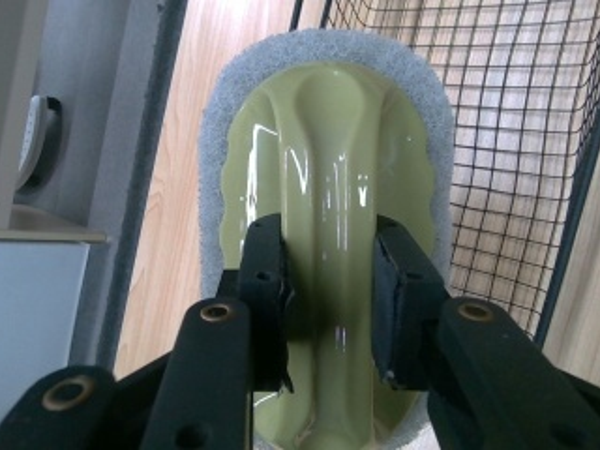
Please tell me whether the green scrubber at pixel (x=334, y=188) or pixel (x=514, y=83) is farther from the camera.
That's pixel (x=514, y=83).
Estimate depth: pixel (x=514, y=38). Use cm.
Somewhere near 26cm.
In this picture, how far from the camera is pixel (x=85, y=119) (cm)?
Around 151cm.
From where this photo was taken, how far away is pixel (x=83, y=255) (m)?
Maybe 1.32m.
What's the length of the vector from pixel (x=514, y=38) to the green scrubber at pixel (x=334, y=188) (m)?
Roughly 0.24m.
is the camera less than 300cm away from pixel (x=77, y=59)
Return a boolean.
true
